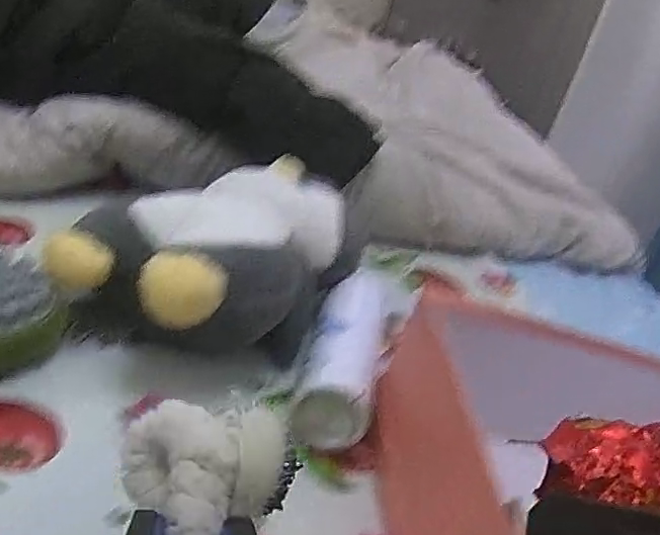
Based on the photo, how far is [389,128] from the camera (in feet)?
3.472

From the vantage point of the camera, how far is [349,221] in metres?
0.725

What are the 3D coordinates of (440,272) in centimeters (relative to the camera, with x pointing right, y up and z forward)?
(13.7, -0.5, 93.3)

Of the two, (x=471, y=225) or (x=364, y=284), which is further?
(x=471, y=225)

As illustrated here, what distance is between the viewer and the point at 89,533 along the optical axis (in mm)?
411

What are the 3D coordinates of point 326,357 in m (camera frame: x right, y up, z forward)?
(-0.002, -0.069, 0.582)

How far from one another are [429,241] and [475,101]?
0.579 meters

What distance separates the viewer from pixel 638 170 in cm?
242.3

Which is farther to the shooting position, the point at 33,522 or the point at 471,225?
the point at 471,225

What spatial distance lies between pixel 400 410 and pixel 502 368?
0.378 feet

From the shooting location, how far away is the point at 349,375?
567 millimetres

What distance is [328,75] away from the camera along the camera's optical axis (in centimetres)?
121.0

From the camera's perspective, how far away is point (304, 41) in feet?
4.230

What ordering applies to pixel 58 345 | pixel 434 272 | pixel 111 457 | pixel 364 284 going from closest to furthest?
1. pixel 111 457
2. pixel 58 345
3. pixel 364 284
4. pixel 434 272

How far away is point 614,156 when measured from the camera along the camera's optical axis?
2346mm

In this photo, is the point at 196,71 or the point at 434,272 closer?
the point at 196,71

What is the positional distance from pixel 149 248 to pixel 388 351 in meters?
0.260

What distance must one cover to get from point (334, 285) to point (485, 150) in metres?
0.631

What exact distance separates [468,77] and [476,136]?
0.300 metres

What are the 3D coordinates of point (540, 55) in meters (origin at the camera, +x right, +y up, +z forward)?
(0.667, 0.664, 2.244)

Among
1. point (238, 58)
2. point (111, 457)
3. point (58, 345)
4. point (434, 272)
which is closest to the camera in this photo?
point (111, 457)

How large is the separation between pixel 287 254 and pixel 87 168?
0.271 meters

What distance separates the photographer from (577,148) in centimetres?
226.2
